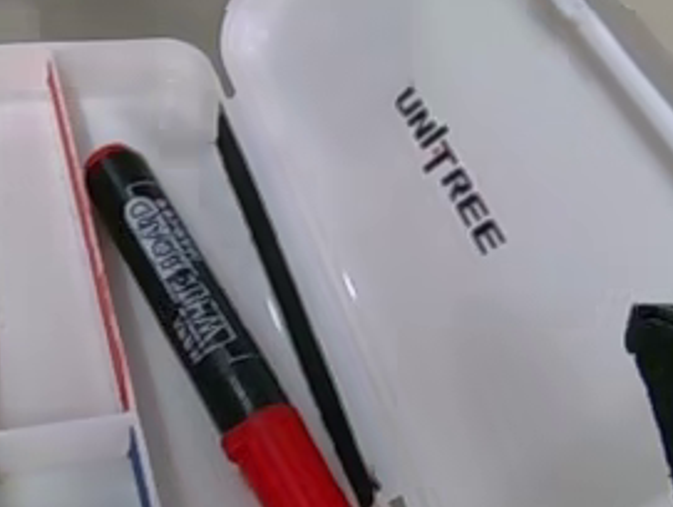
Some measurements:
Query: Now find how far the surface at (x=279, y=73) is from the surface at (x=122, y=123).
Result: About 57 mm, straight-line.
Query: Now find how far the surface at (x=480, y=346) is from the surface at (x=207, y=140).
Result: 131 mm
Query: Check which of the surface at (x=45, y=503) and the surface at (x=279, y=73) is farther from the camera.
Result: That would be the surface at (x=279, y=73).
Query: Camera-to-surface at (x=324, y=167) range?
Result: Its depth is about 267 mm.
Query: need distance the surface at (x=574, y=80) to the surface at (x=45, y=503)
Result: Roughly 144 mm in a straight line.
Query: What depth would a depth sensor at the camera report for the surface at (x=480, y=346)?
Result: The camera is 213 mm from the surface at (x=480, y=346).
